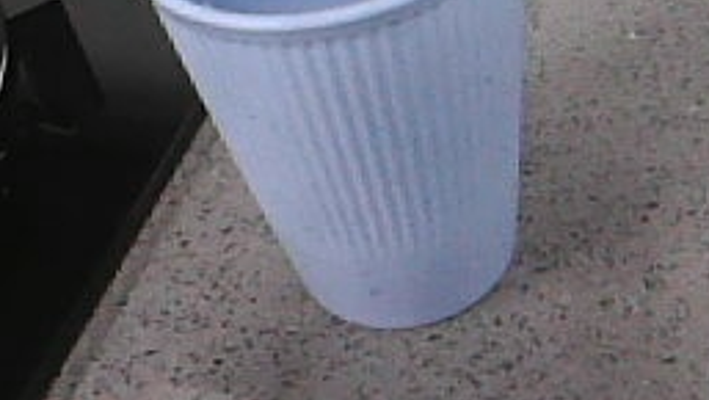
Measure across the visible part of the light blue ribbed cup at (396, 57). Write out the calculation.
Actual size ≈ 7.1 cm
Opposite edges: (178, 54), (526, 60)
Size in the image = √((526 - 178)² + (60 - 54)²) = 348 px
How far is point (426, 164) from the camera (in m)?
0.27
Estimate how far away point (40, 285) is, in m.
0.34
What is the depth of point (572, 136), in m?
0.36
